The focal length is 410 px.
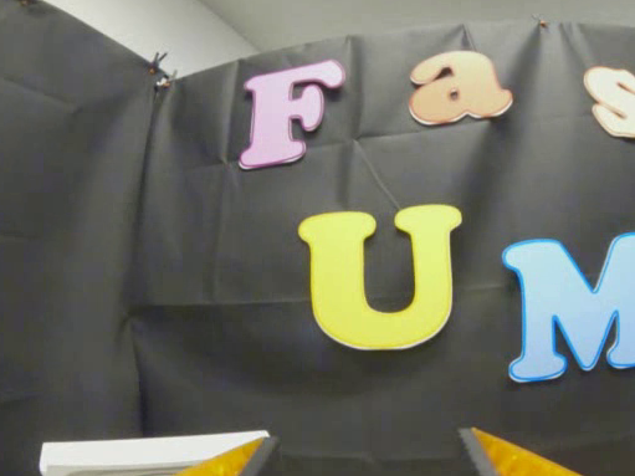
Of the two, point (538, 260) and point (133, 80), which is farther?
point (133, 80)

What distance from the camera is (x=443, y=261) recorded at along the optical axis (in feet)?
2.627

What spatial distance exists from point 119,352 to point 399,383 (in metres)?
0.746

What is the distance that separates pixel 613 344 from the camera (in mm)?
606

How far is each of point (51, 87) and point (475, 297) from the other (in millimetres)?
1254

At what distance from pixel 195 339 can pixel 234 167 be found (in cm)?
53.1

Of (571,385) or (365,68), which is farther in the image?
(365,68)

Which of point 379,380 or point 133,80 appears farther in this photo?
point 133,80

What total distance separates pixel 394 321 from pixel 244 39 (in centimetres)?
265.1

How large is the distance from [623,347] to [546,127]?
22.85 inches

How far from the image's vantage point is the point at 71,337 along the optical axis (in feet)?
2.730

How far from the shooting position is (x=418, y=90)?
3.080ft

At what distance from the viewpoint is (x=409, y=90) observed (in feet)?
3.115

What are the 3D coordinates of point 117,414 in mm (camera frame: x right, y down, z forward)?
(-558, 518, 875)

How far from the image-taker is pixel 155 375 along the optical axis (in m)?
0.963

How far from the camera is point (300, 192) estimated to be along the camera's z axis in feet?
3.216

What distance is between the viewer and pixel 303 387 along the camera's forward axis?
83.1 centimetres

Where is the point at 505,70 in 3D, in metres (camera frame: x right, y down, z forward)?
(0.464, -0.504, 0.857)

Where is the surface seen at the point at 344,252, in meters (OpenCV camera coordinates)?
(0.061, 0.038, 0.885)

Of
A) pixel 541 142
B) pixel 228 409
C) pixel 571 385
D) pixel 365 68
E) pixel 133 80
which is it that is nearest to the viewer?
pixel 571 385

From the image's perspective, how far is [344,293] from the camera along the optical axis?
861 millimetres

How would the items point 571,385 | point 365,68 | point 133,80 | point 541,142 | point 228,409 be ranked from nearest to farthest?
point 571,385, point 541,142, point 228,409, point 365,68, point 133,80

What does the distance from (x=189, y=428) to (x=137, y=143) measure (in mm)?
977
